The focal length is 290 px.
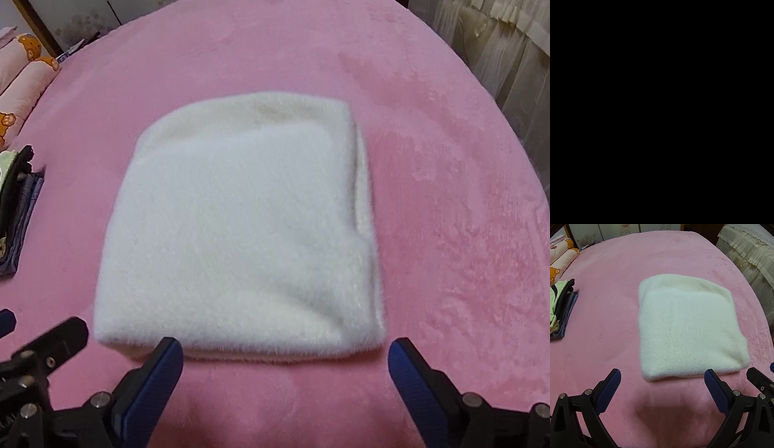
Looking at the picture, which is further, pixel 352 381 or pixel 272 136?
pixel 272 136

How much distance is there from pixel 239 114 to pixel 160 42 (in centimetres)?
63.8

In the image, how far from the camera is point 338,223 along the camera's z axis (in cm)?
22.9

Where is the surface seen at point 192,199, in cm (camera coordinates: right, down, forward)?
(-8.2, -2.5, 27.5)

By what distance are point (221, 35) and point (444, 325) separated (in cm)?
73.7

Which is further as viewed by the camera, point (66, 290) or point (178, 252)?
point (66, 290)

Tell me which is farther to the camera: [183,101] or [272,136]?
[183,101]

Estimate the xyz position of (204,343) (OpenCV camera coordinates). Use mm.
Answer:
(-59, 95, 212)

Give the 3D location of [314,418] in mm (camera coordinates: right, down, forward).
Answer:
(33, 164, 201)

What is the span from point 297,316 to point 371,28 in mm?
585

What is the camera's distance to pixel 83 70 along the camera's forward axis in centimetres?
85.9

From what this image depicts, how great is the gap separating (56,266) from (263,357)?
0.369m

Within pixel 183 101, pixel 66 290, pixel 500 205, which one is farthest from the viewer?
pixel 183 101

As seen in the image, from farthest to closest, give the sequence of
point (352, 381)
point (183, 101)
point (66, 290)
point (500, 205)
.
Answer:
point (183, 101) > point (66, 290) > point (500, 205) > point (352, 381)

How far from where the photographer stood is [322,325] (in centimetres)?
20.0

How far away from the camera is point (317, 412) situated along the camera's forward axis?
204mm

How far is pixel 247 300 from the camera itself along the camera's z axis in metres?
0.218

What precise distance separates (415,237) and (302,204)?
11.7 cm

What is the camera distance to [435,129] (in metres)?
0.315

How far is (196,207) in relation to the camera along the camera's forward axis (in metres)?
0.270

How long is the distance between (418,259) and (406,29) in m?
0.522

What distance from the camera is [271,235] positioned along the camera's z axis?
0.788 ft

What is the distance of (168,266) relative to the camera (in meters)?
0.238
